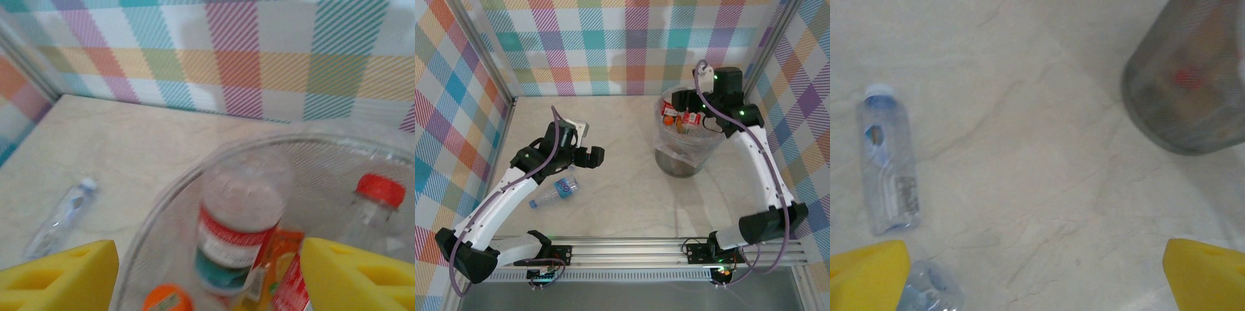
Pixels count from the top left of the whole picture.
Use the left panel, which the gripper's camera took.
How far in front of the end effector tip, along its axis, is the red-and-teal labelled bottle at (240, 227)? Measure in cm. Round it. Roughly 6 centimetres.
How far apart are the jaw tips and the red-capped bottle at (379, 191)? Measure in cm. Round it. Something like 16 centimetres.
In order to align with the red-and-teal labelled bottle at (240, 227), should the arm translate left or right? Hmm, right.
